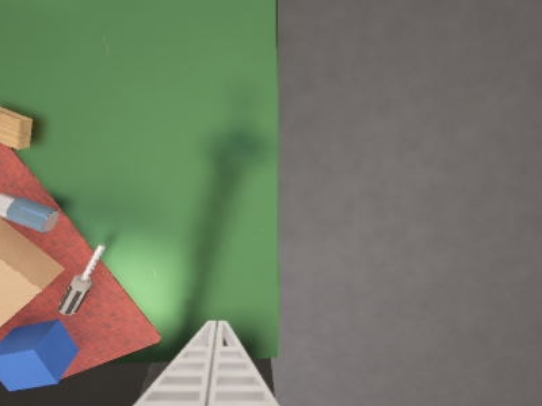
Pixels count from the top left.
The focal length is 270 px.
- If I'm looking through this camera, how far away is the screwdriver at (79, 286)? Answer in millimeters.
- ~280 millimeters
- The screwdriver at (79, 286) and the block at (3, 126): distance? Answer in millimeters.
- ~173 millimeters
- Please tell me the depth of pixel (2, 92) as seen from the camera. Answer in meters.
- ~0.232 meters
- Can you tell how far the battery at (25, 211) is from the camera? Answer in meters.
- ~0.244 meters
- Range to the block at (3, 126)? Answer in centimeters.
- ~22.4 centimeters
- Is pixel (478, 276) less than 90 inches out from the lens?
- yes
